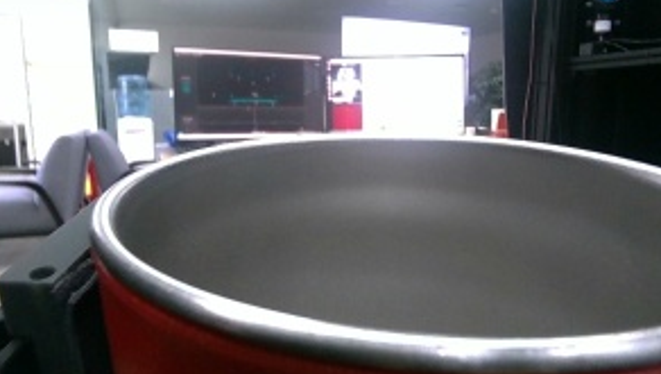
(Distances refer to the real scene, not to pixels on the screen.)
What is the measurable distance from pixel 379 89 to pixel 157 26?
10.737 feet

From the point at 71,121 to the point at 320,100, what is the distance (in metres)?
3.314

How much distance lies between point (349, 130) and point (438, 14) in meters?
3.309

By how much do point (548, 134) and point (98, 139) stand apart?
3020mm

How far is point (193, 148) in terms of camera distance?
1929 mm

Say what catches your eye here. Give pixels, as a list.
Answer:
- red mug (458, 368)

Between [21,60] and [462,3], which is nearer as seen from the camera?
[21,60]

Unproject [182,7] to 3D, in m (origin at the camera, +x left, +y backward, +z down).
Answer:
(1.379, -4.604, -1.669)

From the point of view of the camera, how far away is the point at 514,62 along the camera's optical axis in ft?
4.869

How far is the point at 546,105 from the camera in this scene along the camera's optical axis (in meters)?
1.448

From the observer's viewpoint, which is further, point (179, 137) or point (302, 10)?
point (302, 10)

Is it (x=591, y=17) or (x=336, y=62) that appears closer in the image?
(x=591, y=17)

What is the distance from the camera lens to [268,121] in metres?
2.035

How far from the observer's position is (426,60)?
2.117 meters

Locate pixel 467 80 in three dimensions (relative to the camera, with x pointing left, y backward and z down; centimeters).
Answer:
(-60.7, -215.0, -47.1)

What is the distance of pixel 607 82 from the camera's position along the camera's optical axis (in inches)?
55.05

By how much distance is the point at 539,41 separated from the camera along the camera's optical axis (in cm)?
144.8

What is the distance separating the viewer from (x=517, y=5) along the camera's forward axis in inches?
57.24
